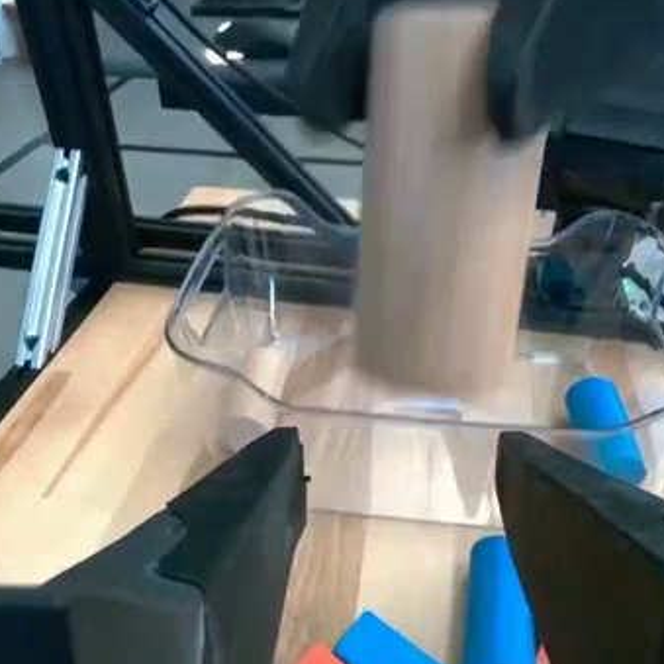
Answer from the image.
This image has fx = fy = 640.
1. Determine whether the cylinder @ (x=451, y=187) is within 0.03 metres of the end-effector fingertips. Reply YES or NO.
NO
